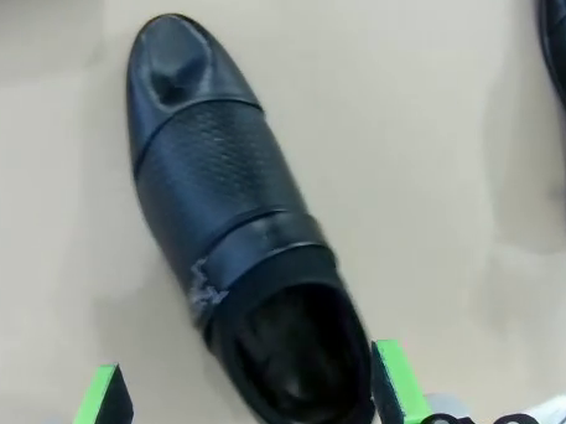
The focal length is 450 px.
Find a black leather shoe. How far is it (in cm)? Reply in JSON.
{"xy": [245, 249], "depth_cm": 21.4}
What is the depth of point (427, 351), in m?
0.324
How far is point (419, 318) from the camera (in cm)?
32.0
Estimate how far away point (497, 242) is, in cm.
32.4
